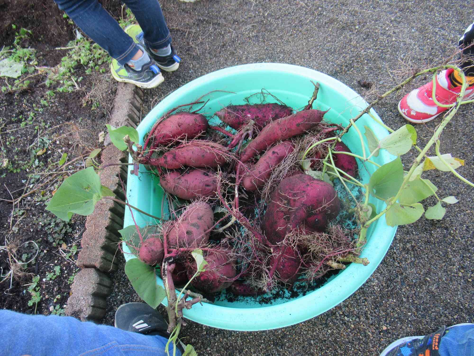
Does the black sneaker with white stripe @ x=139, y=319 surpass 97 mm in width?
No
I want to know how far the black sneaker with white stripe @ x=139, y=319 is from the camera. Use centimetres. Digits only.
70.6
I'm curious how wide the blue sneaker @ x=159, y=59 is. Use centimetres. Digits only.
7.6
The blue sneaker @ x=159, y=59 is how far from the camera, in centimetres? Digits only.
95.2
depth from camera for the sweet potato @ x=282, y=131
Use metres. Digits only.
0.702
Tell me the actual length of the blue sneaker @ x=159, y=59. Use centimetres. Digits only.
19.7
